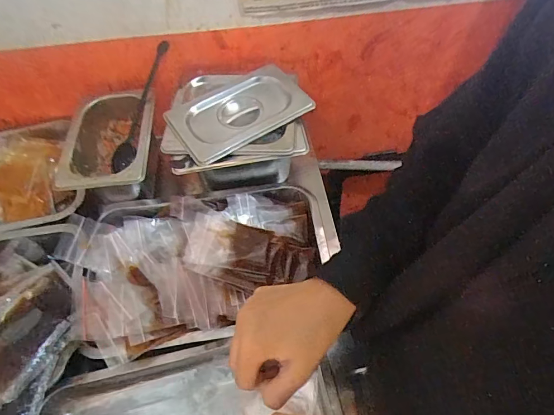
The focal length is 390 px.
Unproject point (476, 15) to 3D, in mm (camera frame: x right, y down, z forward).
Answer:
(310, -299, 597)

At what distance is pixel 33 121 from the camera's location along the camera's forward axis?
2.100ft

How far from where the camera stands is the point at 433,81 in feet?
2.262

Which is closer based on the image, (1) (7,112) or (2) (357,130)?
(1) (7,112)

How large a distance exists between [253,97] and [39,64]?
296mm

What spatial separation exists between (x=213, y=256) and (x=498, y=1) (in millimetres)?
568

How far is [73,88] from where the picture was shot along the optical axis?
0.600 meters

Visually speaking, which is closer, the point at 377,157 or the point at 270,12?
the point at 270,12

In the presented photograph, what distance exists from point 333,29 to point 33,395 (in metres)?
0.575

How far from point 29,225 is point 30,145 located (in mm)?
139

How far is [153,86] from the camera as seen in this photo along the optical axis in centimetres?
60.6

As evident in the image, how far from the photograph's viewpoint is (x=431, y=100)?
71.7 cm

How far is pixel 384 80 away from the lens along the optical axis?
0.672 meters

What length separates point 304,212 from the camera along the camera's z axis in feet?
1.718

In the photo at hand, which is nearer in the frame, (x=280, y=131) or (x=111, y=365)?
(x=111, y=365)

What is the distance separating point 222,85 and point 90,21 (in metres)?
0.180

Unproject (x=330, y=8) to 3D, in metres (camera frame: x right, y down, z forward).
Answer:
(0.075, -0.280, 0.549)

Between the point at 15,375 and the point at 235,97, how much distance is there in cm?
39.6

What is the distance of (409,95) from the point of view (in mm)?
705

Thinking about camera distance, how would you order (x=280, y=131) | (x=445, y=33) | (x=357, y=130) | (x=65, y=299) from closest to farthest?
(x=65, y=299)
(x=280, y=131)
(x=445, y=33)
(x=357, y=130)

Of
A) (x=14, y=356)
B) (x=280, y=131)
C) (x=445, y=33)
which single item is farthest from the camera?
(x=445, y=33)

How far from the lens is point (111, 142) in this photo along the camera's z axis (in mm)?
581

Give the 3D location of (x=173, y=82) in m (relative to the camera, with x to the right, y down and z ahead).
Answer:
(-0.155, -0.190, 0.605)
